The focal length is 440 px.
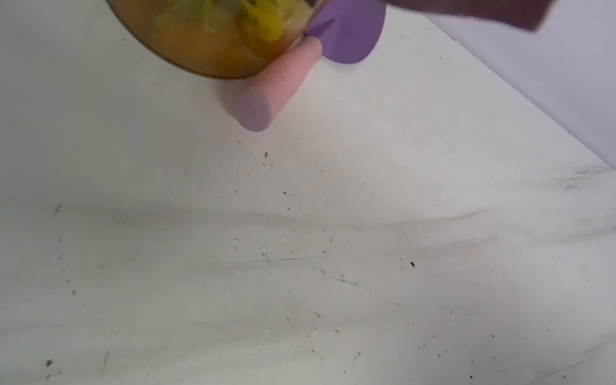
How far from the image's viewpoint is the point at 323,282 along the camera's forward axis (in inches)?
10.94

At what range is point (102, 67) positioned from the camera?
0.245m

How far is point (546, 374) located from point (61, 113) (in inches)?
15.37

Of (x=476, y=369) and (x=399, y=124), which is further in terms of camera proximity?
(x=399, y=124)

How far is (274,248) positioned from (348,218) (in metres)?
0.064

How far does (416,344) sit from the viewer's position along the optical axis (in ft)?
0.992

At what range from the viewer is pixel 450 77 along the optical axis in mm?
431

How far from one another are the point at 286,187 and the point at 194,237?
73mm

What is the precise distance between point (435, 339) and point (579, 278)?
20.4 cm

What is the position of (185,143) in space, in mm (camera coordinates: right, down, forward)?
(-74, -27, 258)

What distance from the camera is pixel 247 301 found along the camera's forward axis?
9.66 inches

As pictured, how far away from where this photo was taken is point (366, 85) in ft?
1.193

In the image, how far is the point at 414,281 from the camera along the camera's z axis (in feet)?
1.052

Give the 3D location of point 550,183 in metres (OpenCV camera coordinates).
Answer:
(0.236, -0.007, 0.466)

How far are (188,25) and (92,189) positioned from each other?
10.4 centimetres

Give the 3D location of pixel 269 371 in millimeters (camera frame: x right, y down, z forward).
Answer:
(-22, 94, 239)

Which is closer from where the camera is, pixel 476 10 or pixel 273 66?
pixel 476 10

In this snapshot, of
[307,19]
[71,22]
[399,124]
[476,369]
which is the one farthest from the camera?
[399,124]

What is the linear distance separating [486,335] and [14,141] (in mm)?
335

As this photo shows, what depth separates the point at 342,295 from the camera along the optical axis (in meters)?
0.282

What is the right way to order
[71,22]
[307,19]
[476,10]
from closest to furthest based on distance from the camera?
[476,10] < [71,22] < [307,19]

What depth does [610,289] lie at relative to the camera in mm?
459

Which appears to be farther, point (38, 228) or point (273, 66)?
point (273, 66)
